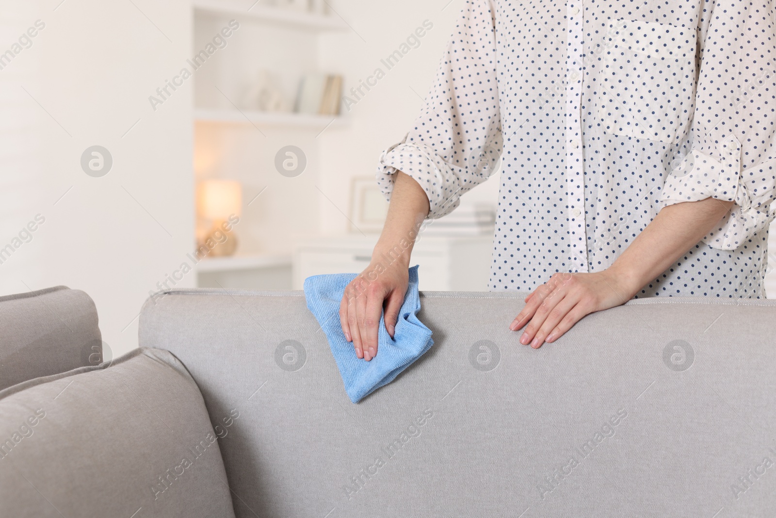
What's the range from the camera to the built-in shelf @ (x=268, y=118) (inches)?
149.1 in.
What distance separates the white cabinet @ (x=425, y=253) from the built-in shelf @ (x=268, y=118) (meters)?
0.840 m.
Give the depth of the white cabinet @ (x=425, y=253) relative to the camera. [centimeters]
339.0 cm.
